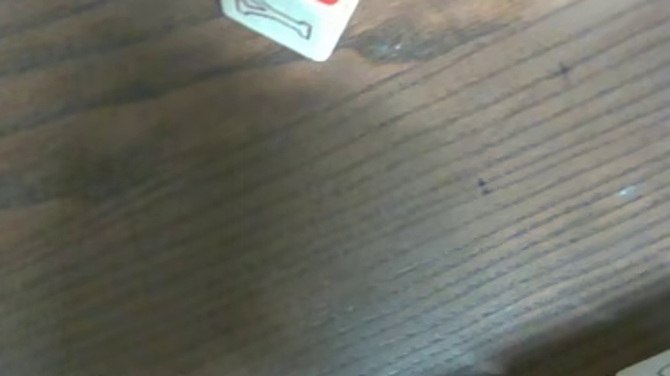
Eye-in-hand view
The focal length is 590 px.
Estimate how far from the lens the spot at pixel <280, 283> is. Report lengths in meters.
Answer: 0.143
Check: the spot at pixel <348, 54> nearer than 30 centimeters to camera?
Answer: Yes
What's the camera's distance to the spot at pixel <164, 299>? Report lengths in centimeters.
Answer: 14.0
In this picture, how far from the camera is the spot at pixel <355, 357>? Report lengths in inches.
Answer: 5.6
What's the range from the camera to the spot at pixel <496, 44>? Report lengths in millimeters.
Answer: 159
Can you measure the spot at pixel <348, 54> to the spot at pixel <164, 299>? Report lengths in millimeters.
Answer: 77
